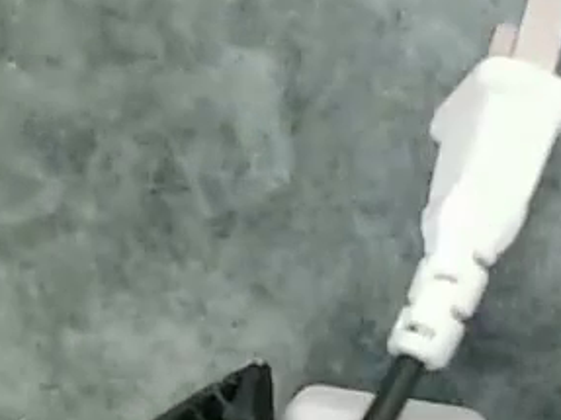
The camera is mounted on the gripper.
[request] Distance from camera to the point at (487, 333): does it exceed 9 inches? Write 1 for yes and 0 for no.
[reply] 0
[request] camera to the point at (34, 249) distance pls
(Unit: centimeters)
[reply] around 13.9 centimeters
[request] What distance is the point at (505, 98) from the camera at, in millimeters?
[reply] around 117 millimeters
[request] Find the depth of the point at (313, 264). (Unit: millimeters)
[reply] around 134 millimeters
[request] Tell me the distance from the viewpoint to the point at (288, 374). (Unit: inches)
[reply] around 5.2 inches
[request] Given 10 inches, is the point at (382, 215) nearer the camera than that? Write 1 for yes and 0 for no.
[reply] 1
